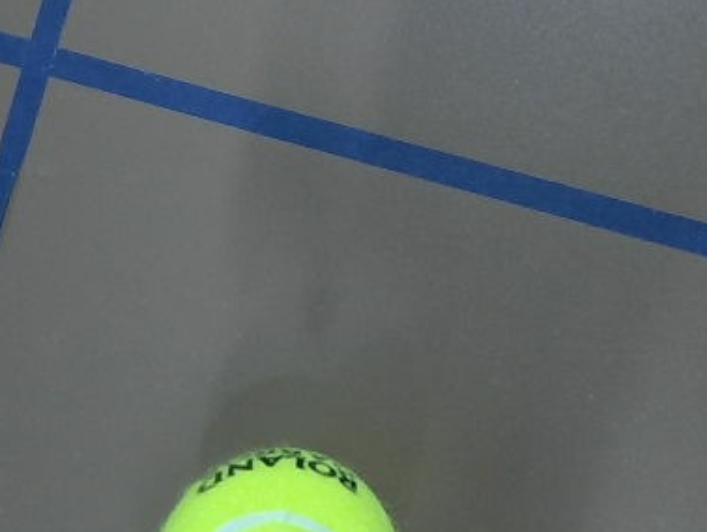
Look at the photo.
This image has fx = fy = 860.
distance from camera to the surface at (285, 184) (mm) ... 281
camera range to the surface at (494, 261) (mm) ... 273
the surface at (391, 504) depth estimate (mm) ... 279
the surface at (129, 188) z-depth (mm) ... 288
